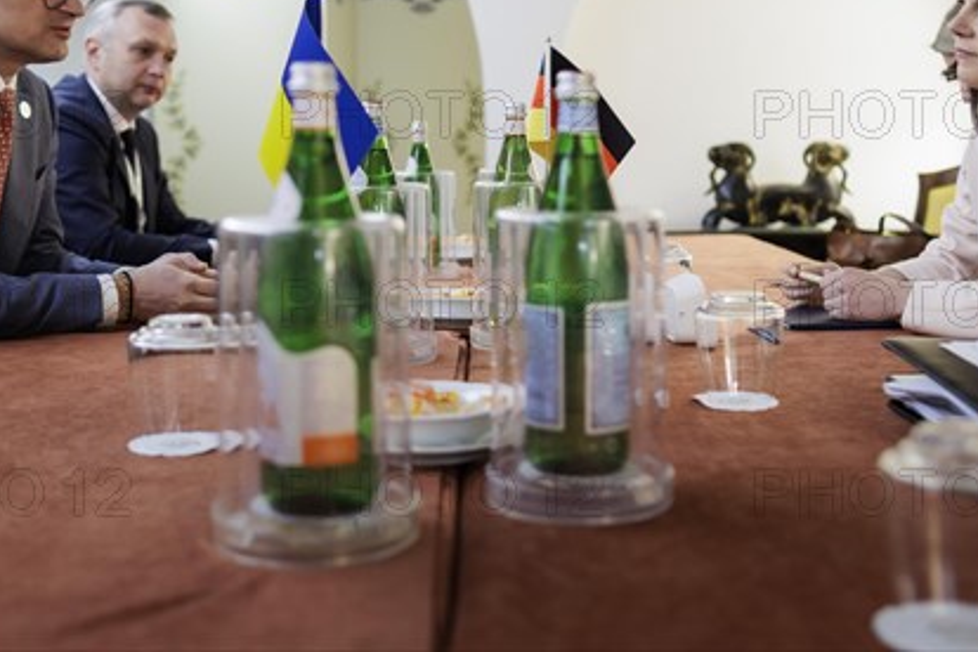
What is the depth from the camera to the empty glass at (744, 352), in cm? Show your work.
Opposite edges: (738, 291), (738, 413)
Actual size across the view ≈ 13.5 cm
Size in pixels = 413 - 291 = 122 px
Focal length ≈ 1190 px
Depth = focal length * actual size / size in pixels = 1190 * 13.5 / 122 = 131.7 cm
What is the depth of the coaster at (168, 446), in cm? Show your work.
Opposite edges: (127, 446), (219, 443)
Actual size across the view ≈ 8.6 cm
Size in pixels = sqrt((219 - 127)^2 + (446 - 443)^2) = 92 px
Depth = focal length * actual size / size in pixels = 1190 * 8.6 / 92 = 111.2 cm
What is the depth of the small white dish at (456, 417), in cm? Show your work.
Opposite edges: (409, 416), (492, 416)
Actual size across the view ≈ 7.1 cm
Size in pixels = 492 - 409 = 83 px
Depth = focal length * actual size / size in pixels = 1190 * 7.1 / 83 = 101.8 cm
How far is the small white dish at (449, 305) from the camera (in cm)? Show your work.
Opposite edges: (421, 304), (475, 303)
Actual size across the view ≈ 8.5 cm
Size in pixels = sqrt((475 - 421)^2 + (304 - 303)^2) = 54 px
Depth = focal length * actual size / size in pixels = 1190 * 8.5 / 54 = 187.3 cm
